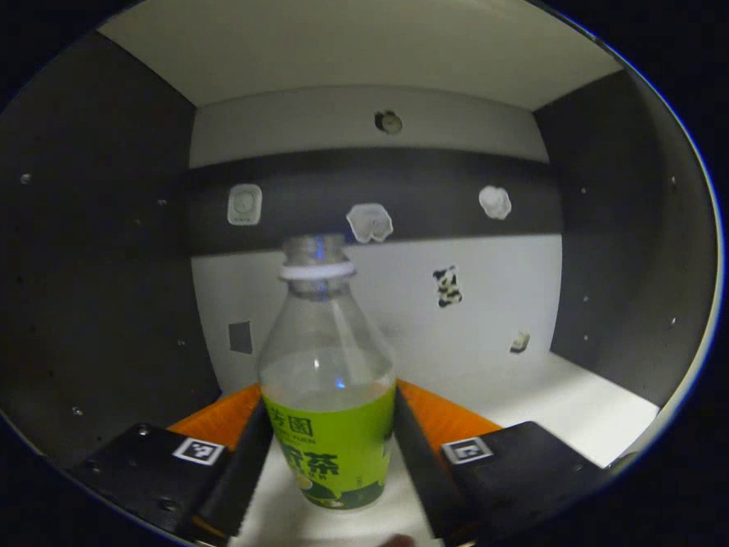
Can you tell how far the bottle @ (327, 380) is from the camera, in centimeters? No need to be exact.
10

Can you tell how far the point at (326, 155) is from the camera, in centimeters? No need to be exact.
24

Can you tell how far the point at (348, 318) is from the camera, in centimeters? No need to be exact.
11

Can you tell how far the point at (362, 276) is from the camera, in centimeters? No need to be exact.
27

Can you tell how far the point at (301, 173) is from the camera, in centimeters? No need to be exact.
24

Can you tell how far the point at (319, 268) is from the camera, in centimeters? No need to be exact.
11

